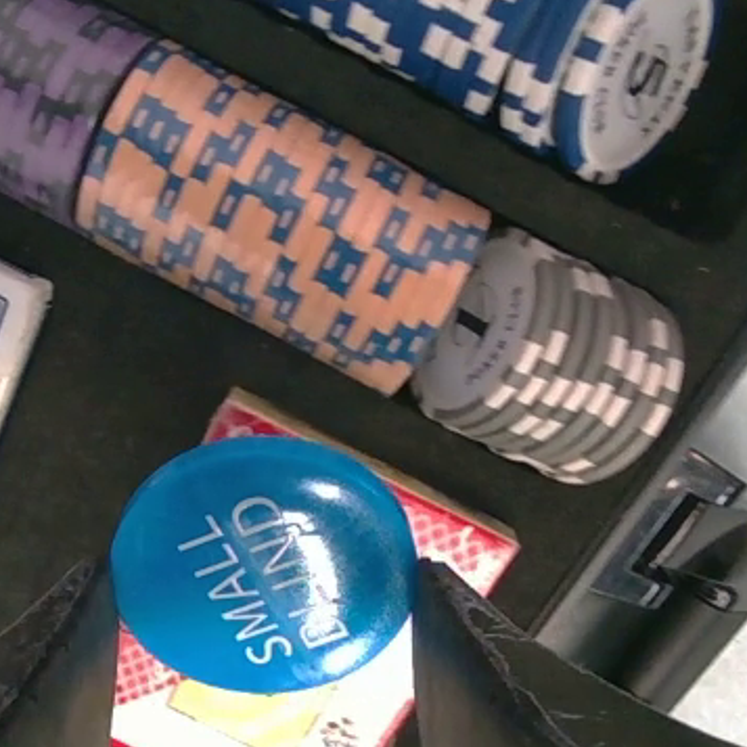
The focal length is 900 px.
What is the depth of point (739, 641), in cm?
24.3
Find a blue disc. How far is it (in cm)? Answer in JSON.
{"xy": [262, 545], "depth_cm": 13.4}
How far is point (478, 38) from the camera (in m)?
0.14
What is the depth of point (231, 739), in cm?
20.4
